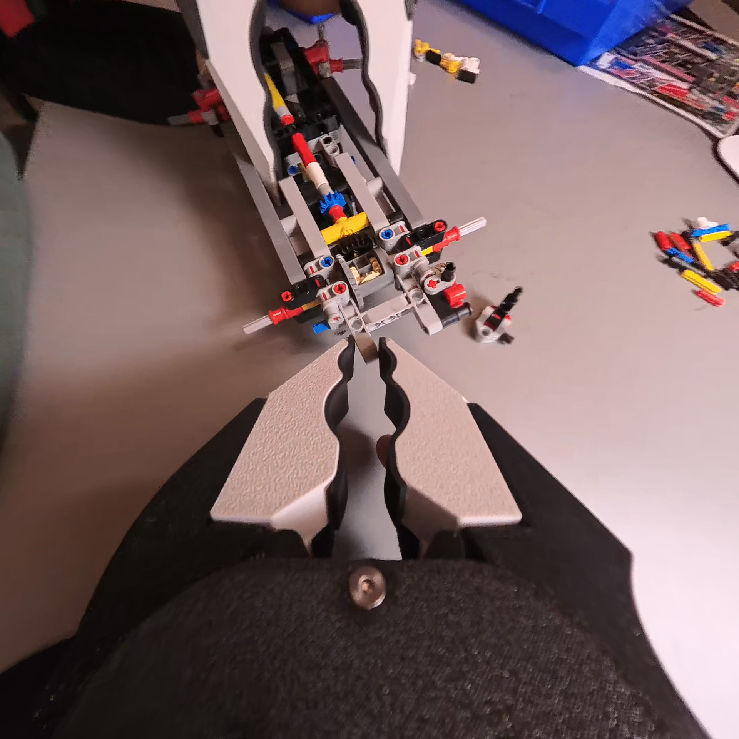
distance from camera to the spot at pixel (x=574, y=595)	52 mm.
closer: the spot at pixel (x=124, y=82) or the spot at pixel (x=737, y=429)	The spot at pixel (x=737, y=429).
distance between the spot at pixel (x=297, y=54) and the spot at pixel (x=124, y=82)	152 mm.
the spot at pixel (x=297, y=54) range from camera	184 mm.
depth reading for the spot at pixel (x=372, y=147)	166 mm.
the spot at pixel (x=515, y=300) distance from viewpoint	179 mm.
